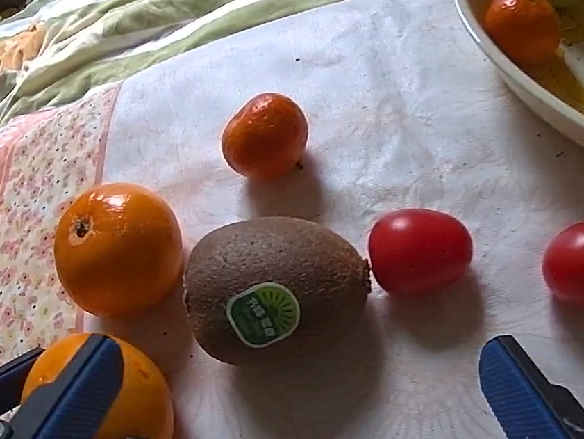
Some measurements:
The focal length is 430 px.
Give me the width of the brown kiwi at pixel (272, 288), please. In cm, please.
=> ~6.0 cm
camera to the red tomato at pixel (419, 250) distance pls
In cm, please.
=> ~13.2 cm
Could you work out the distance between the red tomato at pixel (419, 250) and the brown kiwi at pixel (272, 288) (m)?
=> ~0.048 m
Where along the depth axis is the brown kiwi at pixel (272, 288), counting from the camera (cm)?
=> ~12.3 cm
